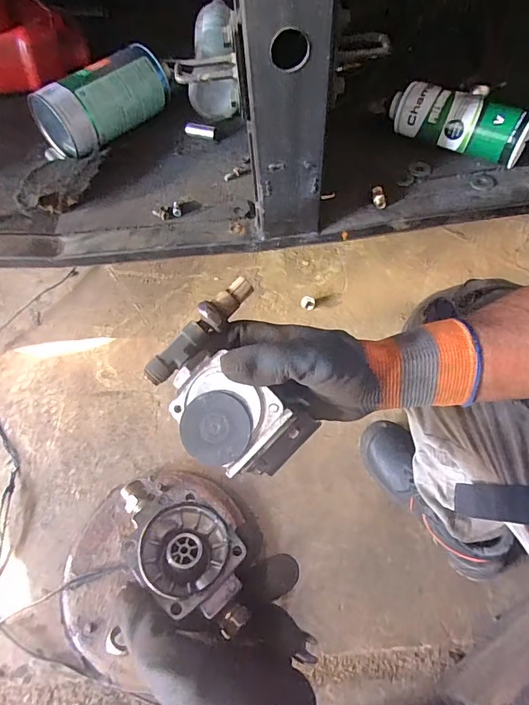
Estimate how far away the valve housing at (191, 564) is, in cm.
27.2
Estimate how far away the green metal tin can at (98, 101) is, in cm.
60.6
